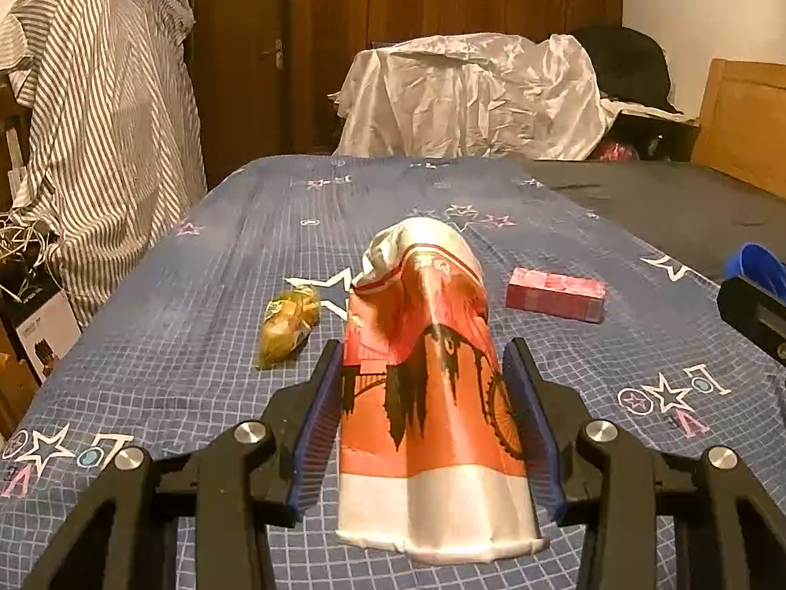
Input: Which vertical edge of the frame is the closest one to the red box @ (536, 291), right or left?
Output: right
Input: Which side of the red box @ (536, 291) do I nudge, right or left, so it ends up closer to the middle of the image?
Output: right
